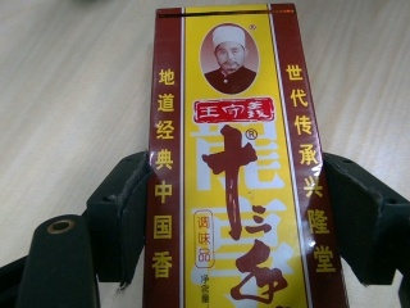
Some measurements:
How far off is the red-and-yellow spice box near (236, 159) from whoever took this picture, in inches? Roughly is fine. About 3 inches.
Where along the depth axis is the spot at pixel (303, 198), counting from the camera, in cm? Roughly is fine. 8 centimeters from the camera.
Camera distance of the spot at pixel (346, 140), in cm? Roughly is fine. It's 12 centimeters away.
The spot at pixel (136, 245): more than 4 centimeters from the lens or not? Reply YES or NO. YES.
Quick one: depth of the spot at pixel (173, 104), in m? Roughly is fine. Approximately 0.09 meters.
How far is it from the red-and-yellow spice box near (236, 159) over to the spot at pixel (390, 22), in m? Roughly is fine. My estimate is 0.12 meters.
